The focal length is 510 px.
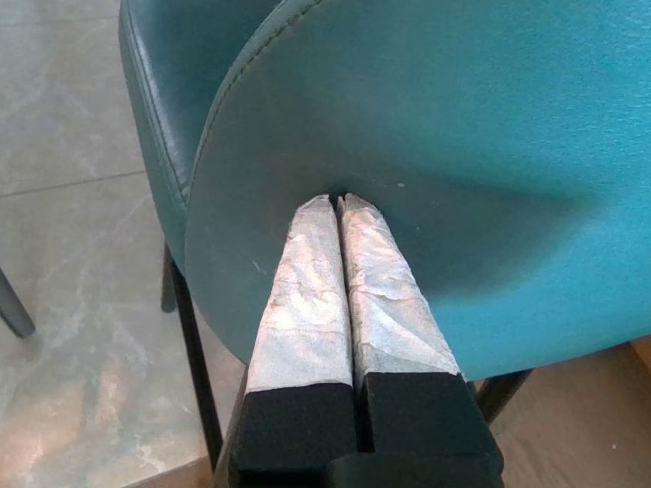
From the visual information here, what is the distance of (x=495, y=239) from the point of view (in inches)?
5.68

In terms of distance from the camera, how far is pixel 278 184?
5.63 inches

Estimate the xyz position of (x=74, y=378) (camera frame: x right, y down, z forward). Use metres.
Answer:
(-0.408, 0.218, 0.787)

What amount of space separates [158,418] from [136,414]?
35 millimetres

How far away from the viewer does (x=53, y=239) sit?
93.2cm

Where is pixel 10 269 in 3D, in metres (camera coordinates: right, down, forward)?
(-0.576, 0.046, 0.877)

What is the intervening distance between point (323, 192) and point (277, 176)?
0.55 inches

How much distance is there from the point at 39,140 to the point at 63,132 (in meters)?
0.054

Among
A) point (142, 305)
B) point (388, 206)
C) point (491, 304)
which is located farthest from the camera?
point (142, 305)

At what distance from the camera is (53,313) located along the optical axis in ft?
2.775

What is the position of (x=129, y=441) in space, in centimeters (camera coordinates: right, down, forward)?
(-30.2, 30.2, 75.0)

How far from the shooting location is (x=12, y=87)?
1157 mm

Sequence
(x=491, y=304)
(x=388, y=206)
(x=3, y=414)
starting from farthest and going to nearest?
(x=3, y=414) > (x=491, y=304) > (x=388, y=206)

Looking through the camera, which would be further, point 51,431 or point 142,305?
point 142,305

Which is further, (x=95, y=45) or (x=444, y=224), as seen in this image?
(x=95, y=45)

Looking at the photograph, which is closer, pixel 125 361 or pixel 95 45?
pixel 125 361

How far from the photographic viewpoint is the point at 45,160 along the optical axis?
3.425 feet

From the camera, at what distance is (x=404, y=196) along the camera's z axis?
0.436 ft

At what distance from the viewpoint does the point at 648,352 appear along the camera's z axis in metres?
0.980

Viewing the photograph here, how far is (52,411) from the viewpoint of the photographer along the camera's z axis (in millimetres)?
750

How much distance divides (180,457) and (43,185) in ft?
2.069

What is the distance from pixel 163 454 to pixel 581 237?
758mm

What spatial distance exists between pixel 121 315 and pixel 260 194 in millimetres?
811
